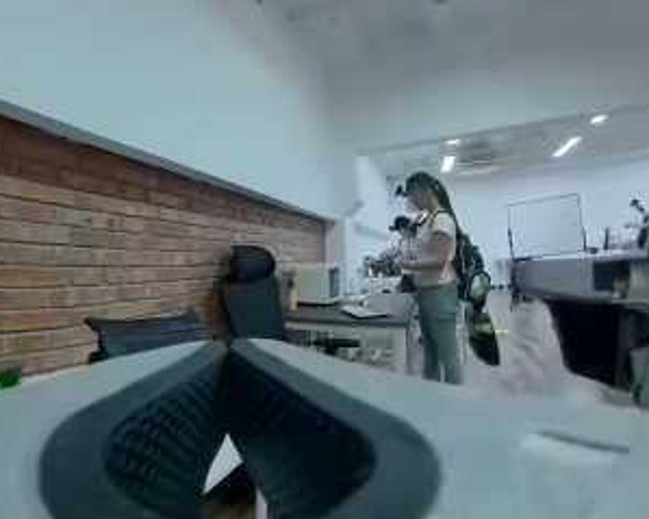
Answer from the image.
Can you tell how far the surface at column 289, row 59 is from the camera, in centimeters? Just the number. 213.9
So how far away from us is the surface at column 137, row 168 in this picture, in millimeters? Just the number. 978
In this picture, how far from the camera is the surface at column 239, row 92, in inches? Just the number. 56.4
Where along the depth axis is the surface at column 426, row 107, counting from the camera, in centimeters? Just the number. 297.8
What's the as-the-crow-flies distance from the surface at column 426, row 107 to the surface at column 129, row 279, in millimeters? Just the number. 3006
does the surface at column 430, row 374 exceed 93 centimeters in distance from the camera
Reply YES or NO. YES
